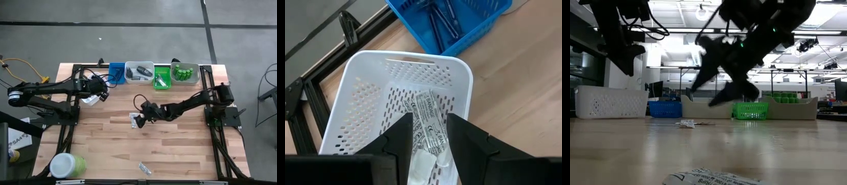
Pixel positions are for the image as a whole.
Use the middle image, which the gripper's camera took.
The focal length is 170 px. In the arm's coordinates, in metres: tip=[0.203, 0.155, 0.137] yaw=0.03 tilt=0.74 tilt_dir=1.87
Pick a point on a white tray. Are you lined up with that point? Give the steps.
White tray: at (346, 97)
Where the gripper would land if lowered vertically: (443, 139)
Offset right in the image ≈ -0.112 m
Offset up in the image ≈ 0.047 m
Image right, in the arm's axes = (cos(yaw), sin(yaw)) = (cos(0.03), sin(0.03)) = (1.000, 0.030)
Image up, in the arm's axes = (-sin(yaw), cos(yaw)) = (-0.030, 1.000)
Move = offset right · image right + offset up · image up = -0.112 · (1.000, 0.030) + 0.047 · (-0.030, 1.000) = (-0.113, 0.044) m
New position = tip + move = (0.203, 0.155) + (-0.113, 0.044) = (0.090, 0.199) m
Length of the move = √((-0.113)² + 0.044²) = 0.121 m
Lined up (within 0.02 m)? 0.121 ≥ 0.02, so no
